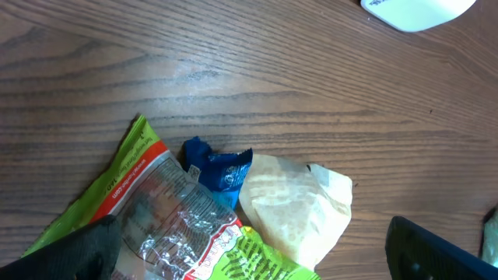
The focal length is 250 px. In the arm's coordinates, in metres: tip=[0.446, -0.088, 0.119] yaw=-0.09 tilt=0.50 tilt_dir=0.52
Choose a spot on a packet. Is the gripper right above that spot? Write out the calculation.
Packet: pixel (187, 241)
Where the gripper would land: (193, 163)
Error right in the image ≈ -0.010 m
Error up in the image ≈ -0.042 m
Image right, in the arm's axes = (cos(yaw), sin(yaw)) = (cos(-0.09), sin(-0.09)) = (0.996, -0.090)
Image up, in the arm's axes = (-sin(yaw), cos(yaw)) = (0.090, 0.996)
Move = error right × image right + error up × image up = -0.010 × (0.996, -0.090) + (-0.042) × (0.090, 0.996) = (-0.014, -0.041) m
Target = tip + move = (0.446, -0.088) + (-0.014, -0.041) = (0.432, -0.129) m
Distance to move = √((-0.014)² + (-0.041)²) = 0.043 m
Lined up (within 0.02 m)? 0.043 ≥ 0.02, so no
